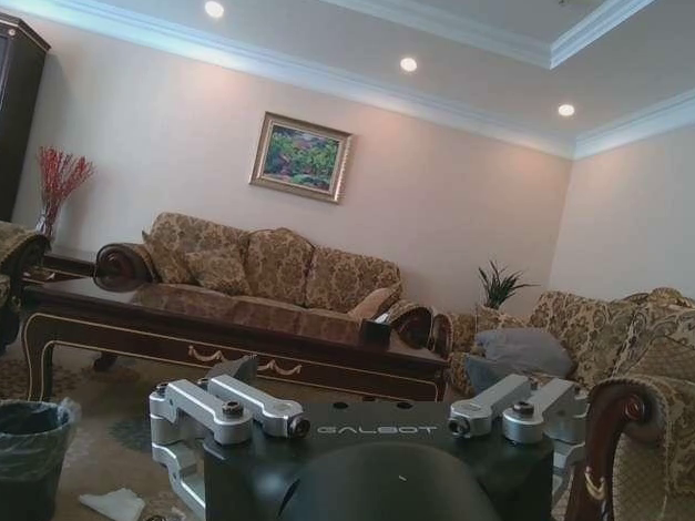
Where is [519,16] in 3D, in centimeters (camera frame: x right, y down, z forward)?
(110.6, -157.7, 280.5)

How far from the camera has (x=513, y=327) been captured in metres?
2.66

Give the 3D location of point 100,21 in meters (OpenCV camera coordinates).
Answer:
(-2.031, -1.967, 3.522)

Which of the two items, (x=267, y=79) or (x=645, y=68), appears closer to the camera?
(x=645, y=68)

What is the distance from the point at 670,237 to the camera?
303.1 centimetres

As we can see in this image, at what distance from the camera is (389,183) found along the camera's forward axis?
395.0 centimetres

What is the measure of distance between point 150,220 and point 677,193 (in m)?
4.02

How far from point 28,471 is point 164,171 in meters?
3.01

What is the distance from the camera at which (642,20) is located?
2447 millimetres

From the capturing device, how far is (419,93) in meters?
3.95

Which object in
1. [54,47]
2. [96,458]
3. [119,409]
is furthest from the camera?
[54,47]

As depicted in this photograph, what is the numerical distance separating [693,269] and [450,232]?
5.925 feet

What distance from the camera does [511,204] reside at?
13.610ft

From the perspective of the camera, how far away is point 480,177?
161.20 inches

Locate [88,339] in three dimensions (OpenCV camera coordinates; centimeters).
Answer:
(-99.5, 30.4, 163.5)

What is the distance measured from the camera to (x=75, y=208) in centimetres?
352.1

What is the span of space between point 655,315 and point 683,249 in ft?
3.76

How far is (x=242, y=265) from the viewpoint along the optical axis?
3.40 m

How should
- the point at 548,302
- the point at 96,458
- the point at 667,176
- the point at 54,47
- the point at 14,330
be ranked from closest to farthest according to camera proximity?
the point at 96,458, the point at 14,330, the point at 548,302, the point at 667,176, the point at 54,47

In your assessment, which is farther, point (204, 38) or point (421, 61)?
point (204, 38)

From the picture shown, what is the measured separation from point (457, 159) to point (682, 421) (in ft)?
10.24

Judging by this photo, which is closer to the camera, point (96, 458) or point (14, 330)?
point (96, 458)

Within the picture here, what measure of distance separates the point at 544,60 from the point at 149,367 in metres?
3.35
